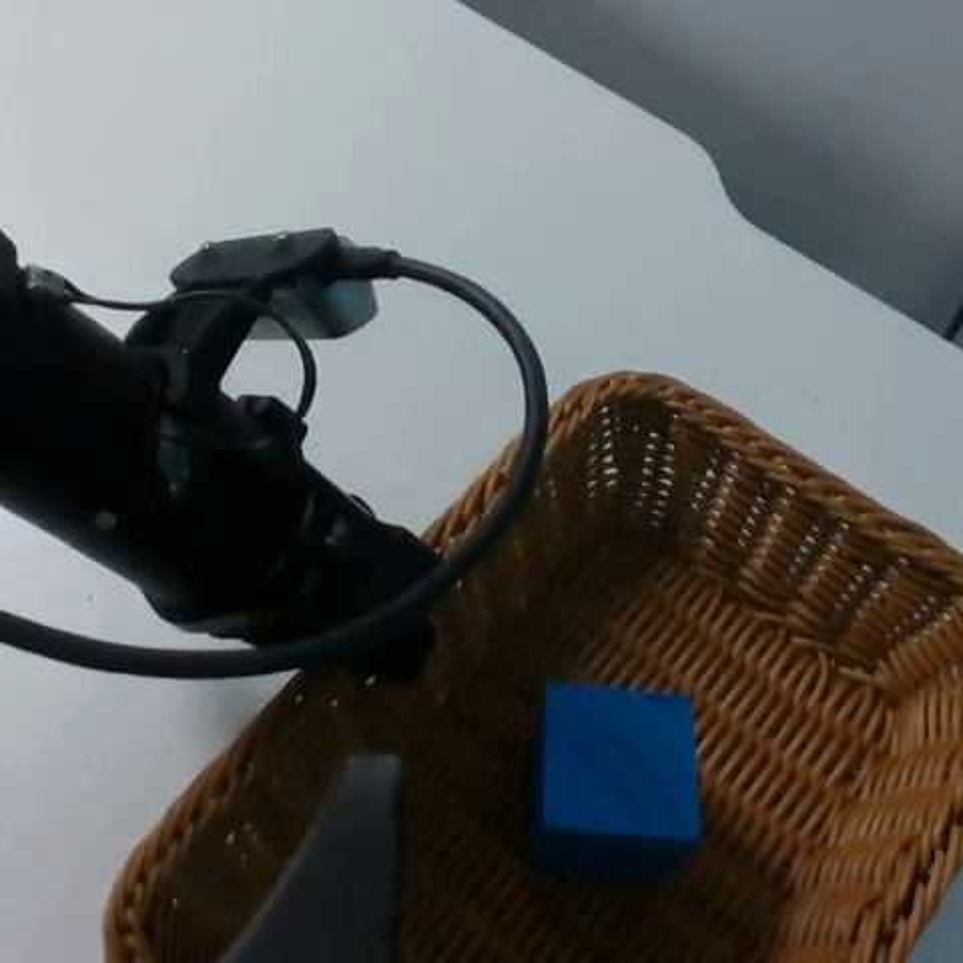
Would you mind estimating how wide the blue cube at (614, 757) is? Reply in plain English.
Probably around 5.1 centimetres.

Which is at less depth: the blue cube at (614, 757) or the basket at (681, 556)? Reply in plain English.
Pretty sure it's the blue cube.

